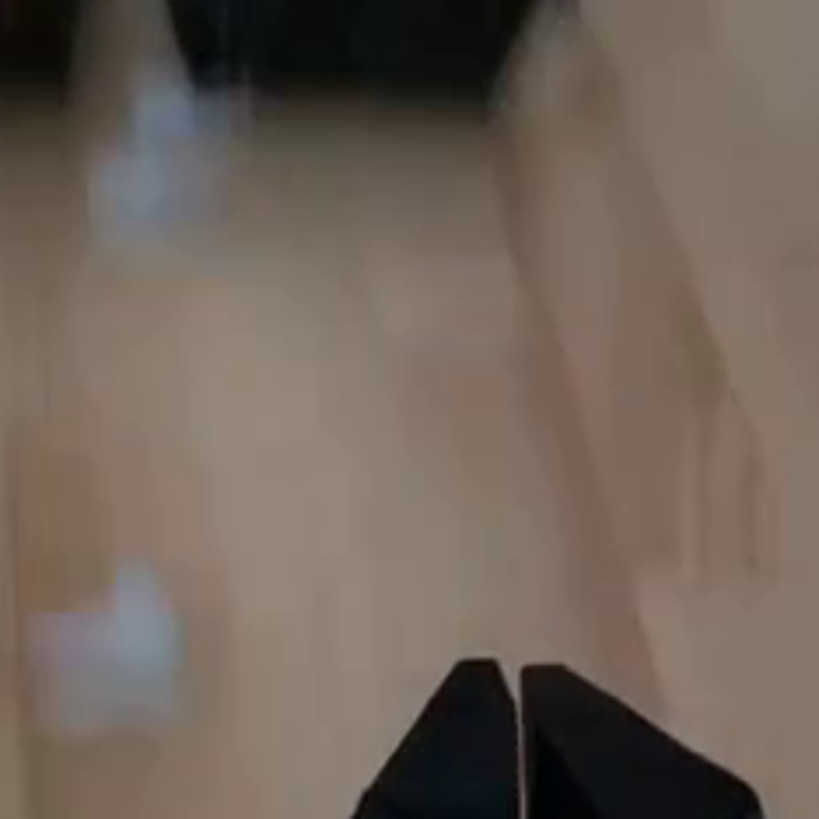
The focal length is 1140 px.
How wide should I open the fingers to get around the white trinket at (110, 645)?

~0.03 m

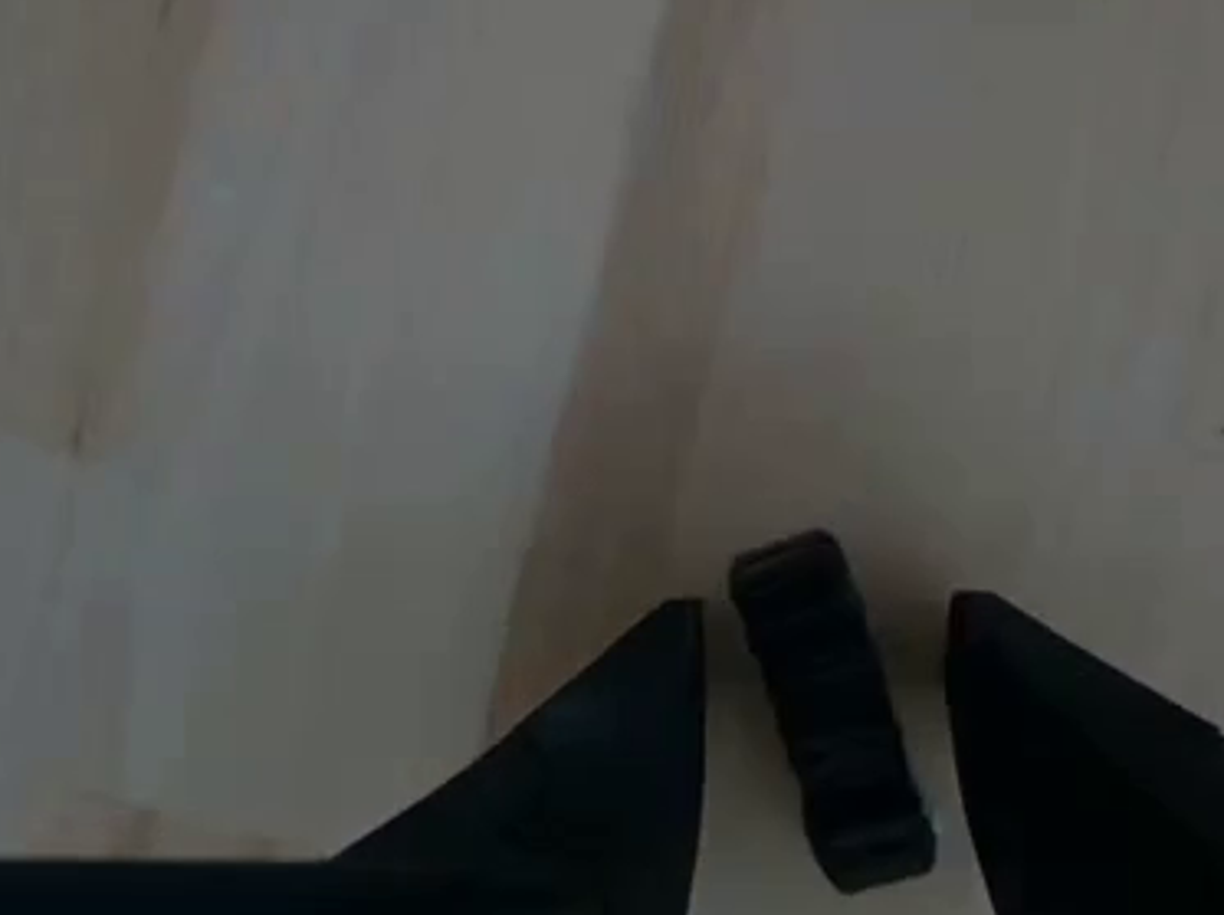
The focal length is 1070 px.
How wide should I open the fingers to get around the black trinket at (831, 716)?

~0.01 m

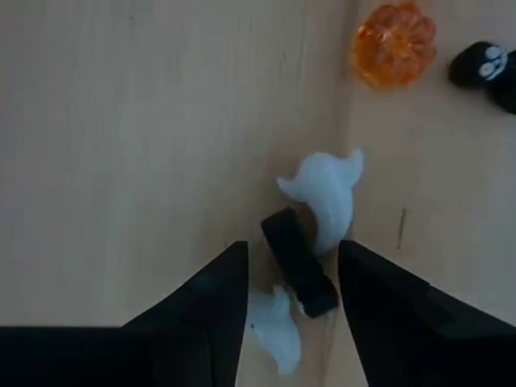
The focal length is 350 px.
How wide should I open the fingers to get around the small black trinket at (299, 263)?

~0.01 m

